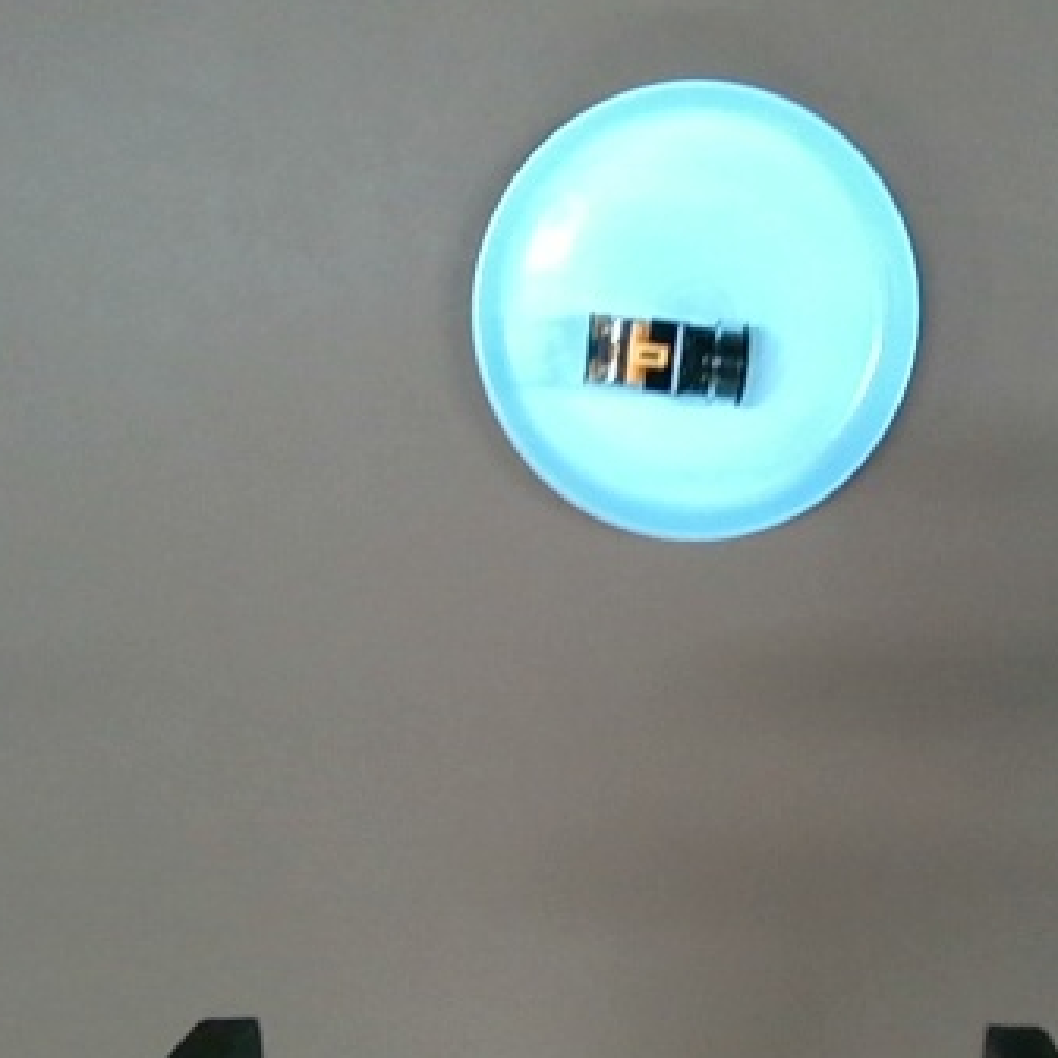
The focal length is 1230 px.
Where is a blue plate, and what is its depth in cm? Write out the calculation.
Pixel: (694, 199)
Opposite edges: (695, 83), (695, 540)
Apparent size = 540 - 83 = 457 px
Real size: about 18.7 cm
Depth = focal length * real size / apparent size = 1230 * 18.7 / 457 = 50.3 cm
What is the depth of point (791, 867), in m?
0.592
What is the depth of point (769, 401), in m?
0.532
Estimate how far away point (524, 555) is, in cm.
55.2
